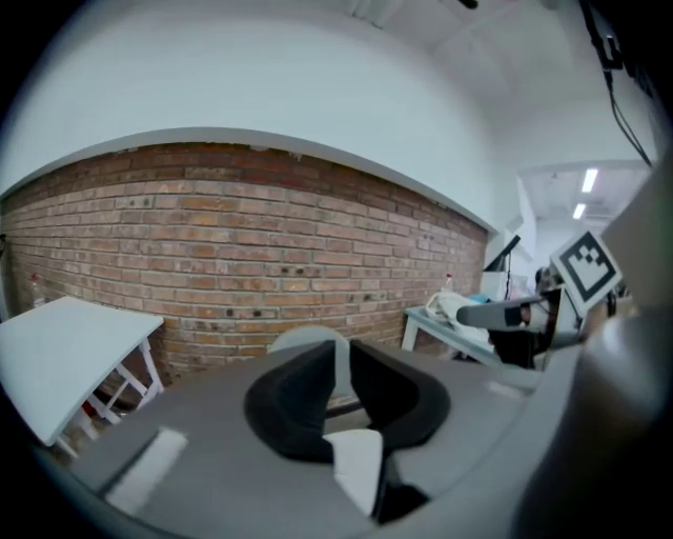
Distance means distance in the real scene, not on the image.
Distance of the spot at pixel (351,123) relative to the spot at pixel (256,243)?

582mm

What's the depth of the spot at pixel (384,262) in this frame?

790mm

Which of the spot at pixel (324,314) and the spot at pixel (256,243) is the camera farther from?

the spot at pixel (324,314)

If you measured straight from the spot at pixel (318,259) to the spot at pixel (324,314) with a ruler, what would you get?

250mm

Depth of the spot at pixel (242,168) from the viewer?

490mm

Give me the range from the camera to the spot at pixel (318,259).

654mm

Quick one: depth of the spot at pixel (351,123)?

479mm

